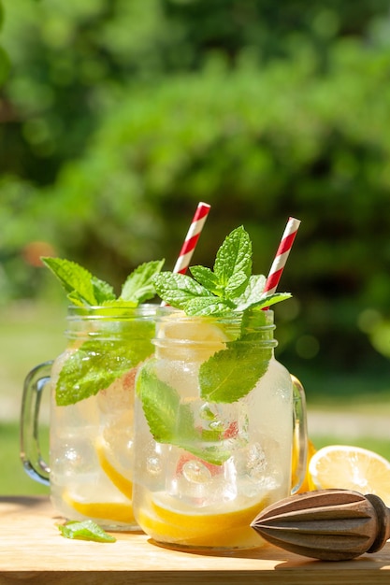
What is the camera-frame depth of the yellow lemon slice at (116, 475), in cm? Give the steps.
Opposite edges: (96, 450), (131, 494)
Actual size across the view ≈ 3.2 cm
Size in the image = √((131 - 96)² + (494 - 450)²) = 56 px
Focal length ≈ 1710 px
Distance = focal length · actual size / size in the image = 1710 · 3.2 / 56 = 97.7 cm
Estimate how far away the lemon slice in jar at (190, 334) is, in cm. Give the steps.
Opposite edges: (156, 337), (226, 337)
Actual size across the view ≈ 3.8 cm
Size in the image = 226 - 156 = 70 px
Distance = focal length · actual size / size in the image = 1710 · 3.8 / 70 = 92.8 cm
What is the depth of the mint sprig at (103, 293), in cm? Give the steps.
Opposite edges: (41, 260), (164, 262)
Actual size across the view ≈ 7.1 cm
Size in the image = √((164 - 41)² + (262 - 260)²) = 123 px
Distance = focal length · actual size / size in the image = 1710 · 7.1 / 123 = 98.7 cm
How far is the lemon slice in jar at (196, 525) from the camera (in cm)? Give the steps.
Opposite edges: (136, 513), (259, 513)
Actual size across the view ≈ 6.4 cm
Size in the image = 259 - 136 = 123 px
Distance = focal length · actual size / size in the image = 1710 · 6.4 / 123 = 89.0 cm
